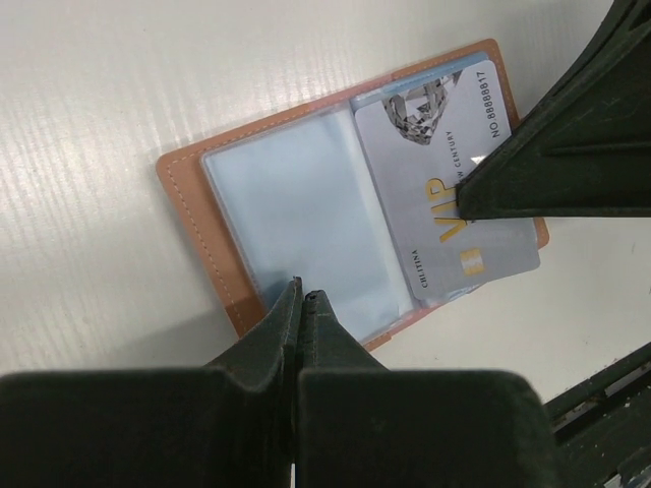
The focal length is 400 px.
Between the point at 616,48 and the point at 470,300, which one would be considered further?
the point at 470,300

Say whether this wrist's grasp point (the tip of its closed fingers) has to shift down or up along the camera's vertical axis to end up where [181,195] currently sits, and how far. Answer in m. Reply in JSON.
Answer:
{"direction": "up", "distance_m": 0.037}

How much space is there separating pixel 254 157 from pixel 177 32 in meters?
0.048

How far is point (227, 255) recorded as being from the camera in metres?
0.144

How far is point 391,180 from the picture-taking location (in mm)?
160

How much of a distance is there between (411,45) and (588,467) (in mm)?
272

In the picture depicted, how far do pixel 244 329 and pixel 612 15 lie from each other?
6.92 inches

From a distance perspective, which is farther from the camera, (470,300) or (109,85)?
(470,300)

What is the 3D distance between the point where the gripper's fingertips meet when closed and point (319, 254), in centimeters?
1.8

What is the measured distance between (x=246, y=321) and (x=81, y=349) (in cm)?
5.4

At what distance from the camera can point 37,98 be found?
0.120 meters

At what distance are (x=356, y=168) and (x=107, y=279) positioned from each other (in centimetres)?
9.8

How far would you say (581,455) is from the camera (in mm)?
246

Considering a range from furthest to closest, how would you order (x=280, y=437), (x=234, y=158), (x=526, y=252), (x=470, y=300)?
1. (x=470, y=300)
2. (x=526, y=252)
3. (x=234, y=158)
4. (x=280, y=437)

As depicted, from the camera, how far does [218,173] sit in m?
0.138

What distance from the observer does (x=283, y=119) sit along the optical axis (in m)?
0.148

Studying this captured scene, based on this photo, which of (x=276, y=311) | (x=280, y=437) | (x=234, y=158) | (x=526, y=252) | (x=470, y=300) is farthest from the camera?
(x=470, y=300)

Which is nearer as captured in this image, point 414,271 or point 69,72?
point 69,72

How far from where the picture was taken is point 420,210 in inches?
6.41

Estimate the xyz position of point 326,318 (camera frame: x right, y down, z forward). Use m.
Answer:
(-0.001, 0.019, 0.109)

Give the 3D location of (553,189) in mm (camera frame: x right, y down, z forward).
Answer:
(83, -22, 145)

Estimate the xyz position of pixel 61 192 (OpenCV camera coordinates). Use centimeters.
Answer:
(-8.4, -1.8, 12.4)

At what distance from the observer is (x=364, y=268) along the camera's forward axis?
16.3cm

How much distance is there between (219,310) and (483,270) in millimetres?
109

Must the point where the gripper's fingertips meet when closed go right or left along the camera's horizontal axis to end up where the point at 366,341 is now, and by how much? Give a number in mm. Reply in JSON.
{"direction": "right", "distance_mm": 23}

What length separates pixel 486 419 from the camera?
0.101ft

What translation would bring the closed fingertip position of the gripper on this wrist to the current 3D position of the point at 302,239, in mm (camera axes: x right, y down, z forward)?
(-3, -22, 3)
